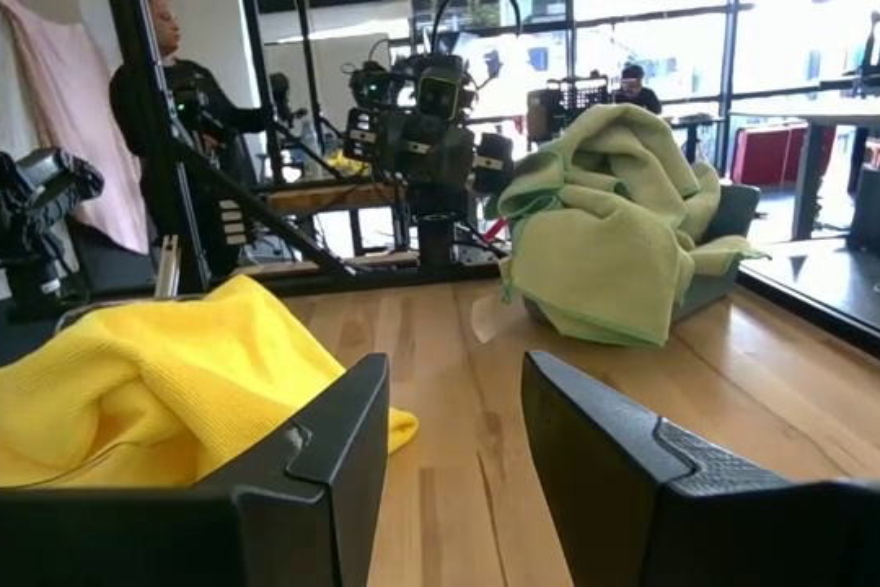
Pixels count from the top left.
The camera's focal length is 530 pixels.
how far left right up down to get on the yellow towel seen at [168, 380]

Left by 0.139 m and down by 0.082 m.

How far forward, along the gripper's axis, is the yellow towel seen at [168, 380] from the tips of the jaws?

Approx. 0.140 m.

